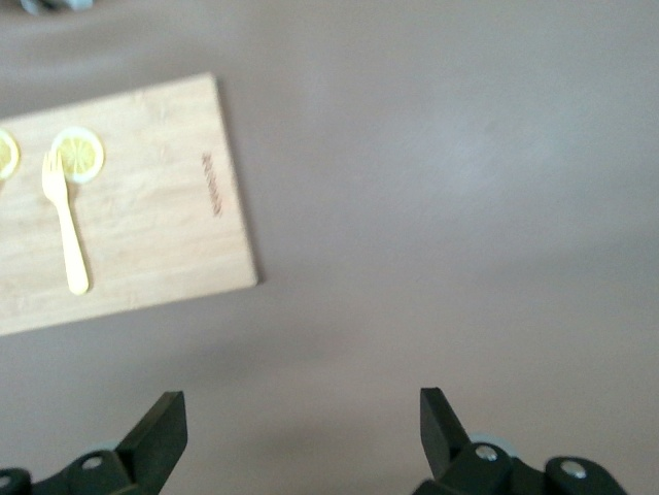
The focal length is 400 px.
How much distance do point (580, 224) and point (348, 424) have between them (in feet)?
1.157

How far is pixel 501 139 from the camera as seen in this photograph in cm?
44.2

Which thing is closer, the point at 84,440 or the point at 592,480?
the point at 592,480

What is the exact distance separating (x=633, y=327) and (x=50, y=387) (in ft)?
2.278

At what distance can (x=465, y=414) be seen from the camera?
0.467 m

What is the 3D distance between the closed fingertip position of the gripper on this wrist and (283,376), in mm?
326

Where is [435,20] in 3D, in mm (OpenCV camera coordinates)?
(114, -252, 436)

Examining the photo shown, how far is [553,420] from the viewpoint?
46.3 centimetres

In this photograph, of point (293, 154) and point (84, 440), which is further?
point (84, 440)

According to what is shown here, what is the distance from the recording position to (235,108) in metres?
0.452

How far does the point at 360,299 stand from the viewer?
0.463m

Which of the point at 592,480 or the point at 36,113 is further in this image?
the point at 36,113

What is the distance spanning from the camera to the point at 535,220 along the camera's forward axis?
447mm

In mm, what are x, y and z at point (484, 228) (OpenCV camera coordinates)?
(173, -23, 450)

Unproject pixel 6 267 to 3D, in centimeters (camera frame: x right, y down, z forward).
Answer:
(-37.4, 2.1, 45.3)

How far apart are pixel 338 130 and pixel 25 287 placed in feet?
1.323

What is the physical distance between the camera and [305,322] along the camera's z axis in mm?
467

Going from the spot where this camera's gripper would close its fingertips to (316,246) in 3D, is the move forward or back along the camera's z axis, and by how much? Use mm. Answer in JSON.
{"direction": "forward", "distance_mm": 297}

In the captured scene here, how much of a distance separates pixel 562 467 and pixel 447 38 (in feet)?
1.475

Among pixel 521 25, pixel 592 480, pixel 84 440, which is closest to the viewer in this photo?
pixel 592 480

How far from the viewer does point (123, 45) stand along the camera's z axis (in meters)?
0.452

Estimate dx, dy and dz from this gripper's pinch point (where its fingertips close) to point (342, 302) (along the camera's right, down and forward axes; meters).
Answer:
(0.023, 0.002, 0.300)

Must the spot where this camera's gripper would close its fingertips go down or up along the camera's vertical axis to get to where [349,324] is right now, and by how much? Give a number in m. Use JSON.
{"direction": "down", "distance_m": 0.028}

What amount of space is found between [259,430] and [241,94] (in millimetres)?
396

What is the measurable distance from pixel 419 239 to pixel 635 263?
0.804 ft

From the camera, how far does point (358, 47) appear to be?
0.442 meters

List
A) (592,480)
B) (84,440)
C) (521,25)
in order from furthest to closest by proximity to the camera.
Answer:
1. (84,440)
2. (521,25)
3. (592,480)
